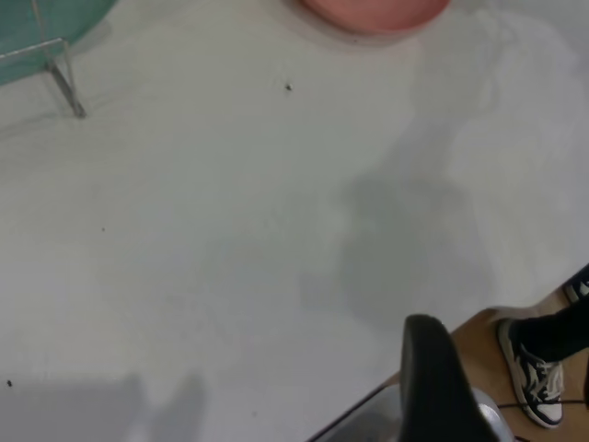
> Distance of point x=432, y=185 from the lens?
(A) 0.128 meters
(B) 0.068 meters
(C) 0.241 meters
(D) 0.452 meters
D
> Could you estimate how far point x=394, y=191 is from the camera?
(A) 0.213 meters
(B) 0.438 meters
B
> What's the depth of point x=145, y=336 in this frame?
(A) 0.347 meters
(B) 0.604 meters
A
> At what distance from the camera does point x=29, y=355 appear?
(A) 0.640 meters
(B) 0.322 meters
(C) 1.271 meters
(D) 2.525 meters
B
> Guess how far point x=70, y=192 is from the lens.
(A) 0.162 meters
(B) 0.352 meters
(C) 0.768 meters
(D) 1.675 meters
B
